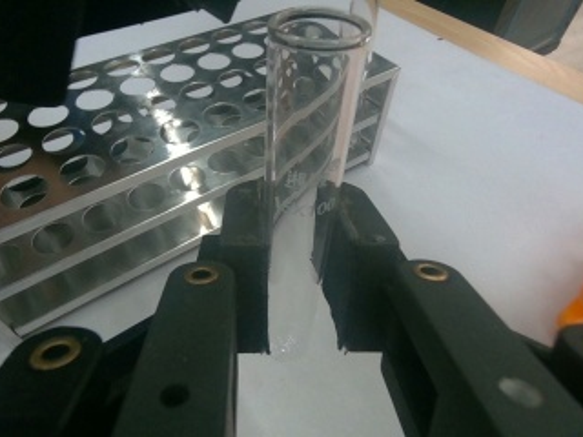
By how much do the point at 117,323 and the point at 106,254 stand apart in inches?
1.39

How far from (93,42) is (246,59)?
0.23m

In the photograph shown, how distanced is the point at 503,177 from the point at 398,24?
0.798ft

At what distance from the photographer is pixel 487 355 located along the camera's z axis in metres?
0.05

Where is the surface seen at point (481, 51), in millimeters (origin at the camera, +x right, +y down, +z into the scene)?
(209, -184, 451)

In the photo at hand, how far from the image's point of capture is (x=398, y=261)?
79 millimetres

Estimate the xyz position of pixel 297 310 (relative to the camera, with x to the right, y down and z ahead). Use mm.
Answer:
(1, 22, 97)

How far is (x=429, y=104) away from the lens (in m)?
0.34

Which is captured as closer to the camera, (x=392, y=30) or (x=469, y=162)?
(x=469, y=162)

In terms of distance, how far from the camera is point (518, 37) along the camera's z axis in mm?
1480

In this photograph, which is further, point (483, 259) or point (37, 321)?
point (483, 259)

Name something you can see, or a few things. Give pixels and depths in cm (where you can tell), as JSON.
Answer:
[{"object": "metal rack", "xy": [104, 182], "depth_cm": 15.7}, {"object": "clear glass test tube", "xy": [316, 153]}]

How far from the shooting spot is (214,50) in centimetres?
23.1

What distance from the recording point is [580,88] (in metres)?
0.41

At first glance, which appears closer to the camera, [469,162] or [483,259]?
[483,259]

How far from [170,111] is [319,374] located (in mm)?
144

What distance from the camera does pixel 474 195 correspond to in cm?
27.1

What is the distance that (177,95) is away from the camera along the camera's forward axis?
0.653 feet
